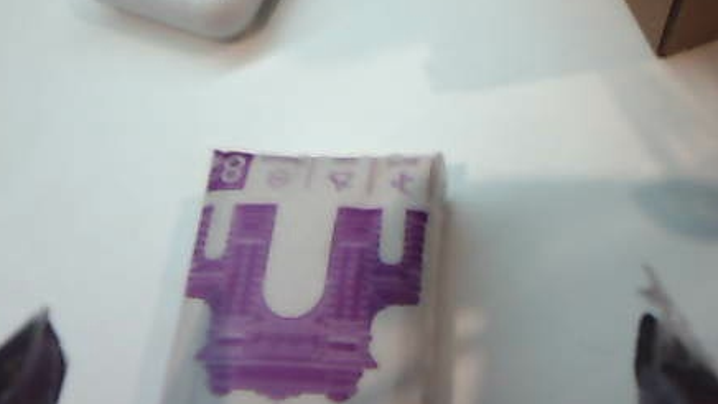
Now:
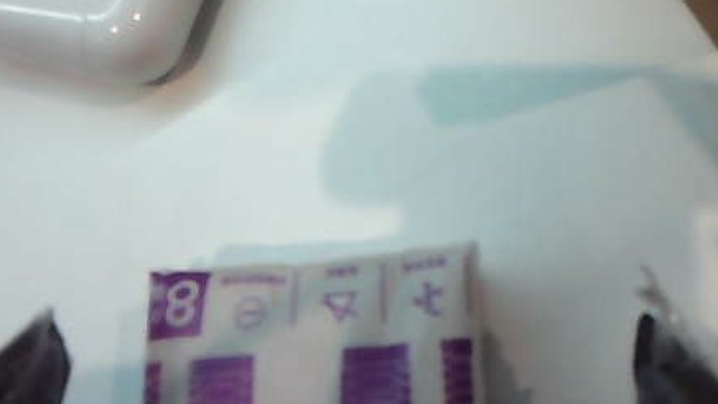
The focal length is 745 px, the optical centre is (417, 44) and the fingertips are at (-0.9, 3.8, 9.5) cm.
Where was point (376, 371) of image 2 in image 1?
[359, 223]
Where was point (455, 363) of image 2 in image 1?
[414, 225]
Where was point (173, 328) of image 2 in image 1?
[225, 184]
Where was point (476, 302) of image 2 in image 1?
[438, 195]
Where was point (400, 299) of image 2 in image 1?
[382, 181]
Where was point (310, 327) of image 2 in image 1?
[318, 191]
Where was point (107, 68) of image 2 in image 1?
[200, 22]
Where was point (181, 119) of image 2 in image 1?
[249, 67]
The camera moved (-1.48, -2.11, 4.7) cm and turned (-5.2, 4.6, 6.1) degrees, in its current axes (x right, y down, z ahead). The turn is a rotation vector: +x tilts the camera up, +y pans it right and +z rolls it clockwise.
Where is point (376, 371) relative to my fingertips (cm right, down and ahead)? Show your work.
In image 1: (359, 223)
Lens distortion: small
Without the rotation = (359, 223) rotated by (5.2, -4.6, -6.1) degrees = (316, 162)
Parallax in y = 162 - 371 = -209 px
Pixels from centre = 162 - 44 = 118 px
Depth = (focal length * move down - pixels from centre * move ahead) / parallax = (745 * (-2.11) - 118 * 4.7) / (-209) = (-1571.95 - 554.6) / (-209) = -2126.55 / (-209) = 10.2 cm
Right of the camera = (x - centre x) * depth / focal length = (376 - 417) * 10.2 / 745 = -0.6 cm
Down from the camera = (y - centre y) * depth / focal length = (371 - 44) * 10.2 / 745 = 4.5 cm
From the fingertips = (right, down, depth) - fingertips = (-0.6, 4.5, 10.2) - (-0.9, 3.8, 9.5) = (0.3, 0.7, 0.7) cm
Would the fingertips close on that exact spot? yes
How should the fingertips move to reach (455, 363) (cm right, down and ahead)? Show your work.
In image 1: (414, 225)
Lens distortion: small
Without the rotation = (414, 225) rotated by (5.2, -4.6, -6.1) degrees = (370, 158)
Parallax in y = 158 - 363 = -205 px
Pixels from centre = 158 - 44 = 114 px
Depth = (focal length * move down - pixels from centre * move ahead) / parallax = (745 * (-2.11) - 114 * 4.7) / (-205) = (-1571.95 - 535.8) / (-205) = -2107.75 / (-205) = 10.3 cm
Right of the camera = (x - centre x) * depth / focal length = (455 - 417) * 10.3 / 745 = 0.5 cm
Down from the camera = (y - centre y) * depth / focal length = (363 - 44) * 10.3 / 745 = 4.4 cm
From the fingertips = (right, down, depth) - fingertips = (0.5, 4.4, 10.3) - (-0.9, 3.8, 9.5) = (1.4, 0.6, 0.8) cm
Would the fingertips close on that exact spot? yes
